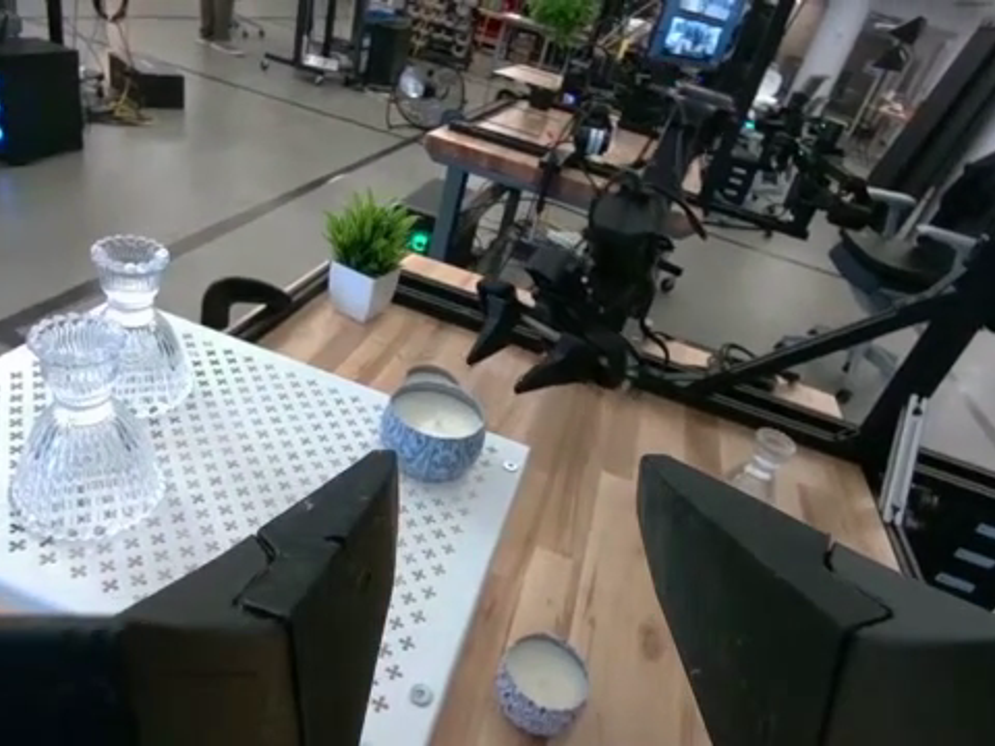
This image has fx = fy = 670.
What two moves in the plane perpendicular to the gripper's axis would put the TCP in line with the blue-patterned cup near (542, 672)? Right: 4.4 cm, down: 28.3 cm.
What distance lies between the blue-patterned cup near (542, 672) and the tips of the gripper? 38.7 cm.
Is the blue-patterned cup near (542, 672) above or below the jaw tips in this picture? Below.
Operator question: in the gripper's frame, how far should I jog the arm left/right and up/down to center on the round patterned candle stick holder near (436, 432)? Left: 2.5 cm, down: 10.4 cm.
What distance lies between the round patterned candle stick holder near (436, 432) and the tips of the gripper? 27.6 cm.
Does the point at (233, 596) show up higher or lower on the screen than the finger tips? Lower.
